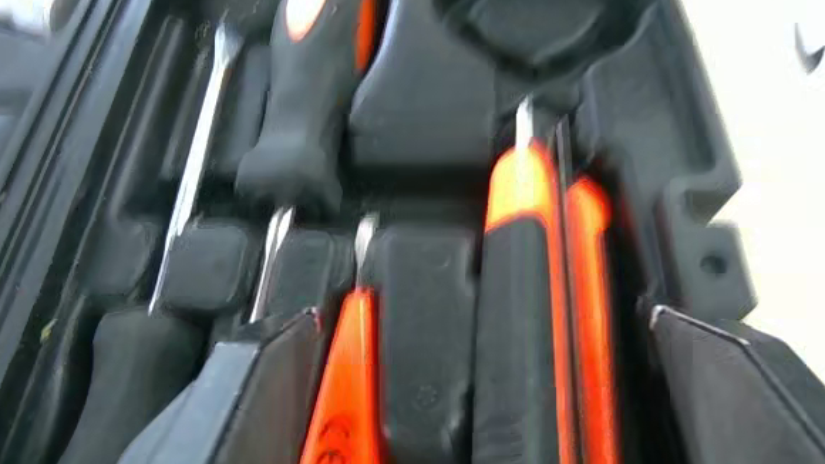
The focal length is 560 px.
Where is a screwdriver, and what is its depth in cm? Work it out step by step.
Position in the image: (147, 352)
Endpoints: (98, 327), (196, 362)
Size in the image = sqrt((196 - 98)^2 + (362 - 327)^2) = 104 px
Actual size: about 2.0 cm
Depth = focal length * actual size / size in the image = 560 * 2.0 / 104 = 10.8 cm
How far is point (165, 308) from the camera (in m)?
0.115
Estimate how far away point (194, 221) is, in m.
0.131
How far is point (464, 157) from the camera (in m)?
0.133
